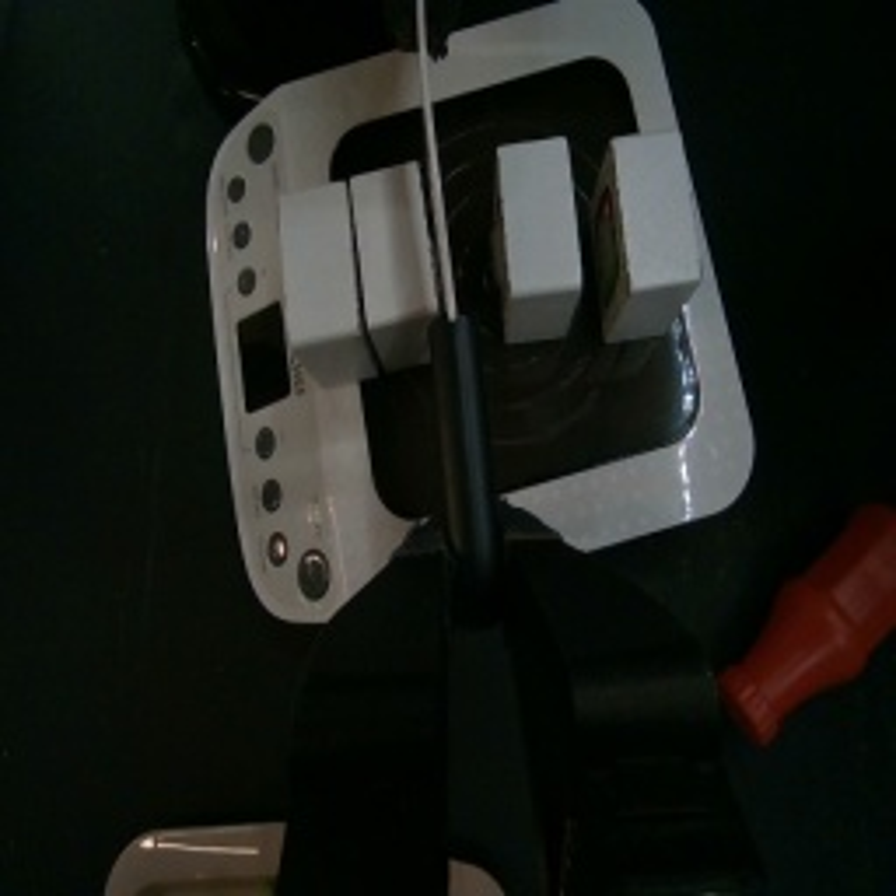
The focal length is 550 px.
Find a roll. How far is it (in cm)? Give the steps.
Location: (530, 253)
Edge pixels: (499, 244), (575, 236)
Apparent span = sqrt((575 - 499)**2 + (244 - 236)**2) = 76 px
Real span ~ 2.3 cm
Distance = focal length * real span / apparent span = 550 * 2.3 / 76 = 16.6 cm
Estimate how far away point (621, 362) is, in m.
0.197
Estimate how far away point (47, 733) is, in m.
0.216
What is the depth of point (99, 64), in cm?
27.1
